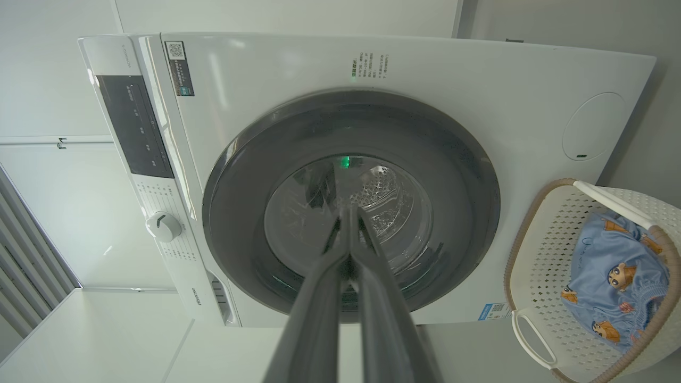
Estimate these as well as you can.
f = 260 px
Input: How far away does the dark control panel located at column 135, row 125 sit from the point where this was shot?
Output: The camera is 35.0 centimetres from the dark control panel located at column 135, row 125.
Input: How far away does the spot at pixel column 292, row 93 sit from the point where this was shot?
Output: The camera is 33.2 centimetres from the spot at pixel column 292, row 93.
Input: How far away does the spot at pixel column 495, row 61 sit from the point where this was shot?
Output: The camera is 32.4 centimetres from the spot at pixel column 495, row 61.
Input: How far away does the spot at pixel column 513, row 186 sit from the point where this was shot?
Output: The camera is 42.0 centimetres from the spot at pixel column 513, row 186.
Input: How far away does the spot at pixel column 469, row 173 sit from the point where this was shot?
Output: The camera is 35.6 centimetres from the spot at pixel column 469, row 173.
Input: How far away does the spot at pixel column 126, row 322 sit from the point where this was shot?
Output: The camera is 116.4 centimetres from the spot at pixel column 126, row 322.
Input: Which one is more in the foreground, the spot at pixel column 547, row 342 or the spot at pixel column 457, row 313?
Output: It looks like the spot at pixel column 547, row 342 is nearer.
